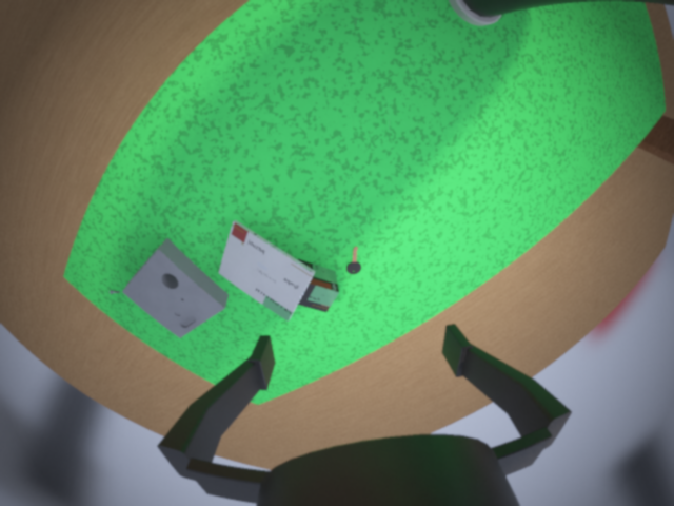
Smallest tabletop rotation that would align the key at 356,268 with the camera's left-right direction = 78 deg
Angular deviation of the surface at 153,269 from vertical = 90 deg
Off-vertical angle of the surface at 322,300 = 90 deg
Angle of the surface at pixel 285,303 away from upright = 64 deg
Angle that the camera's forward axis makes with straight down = 33 deg
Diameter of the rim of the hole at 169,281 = 1.3 inches
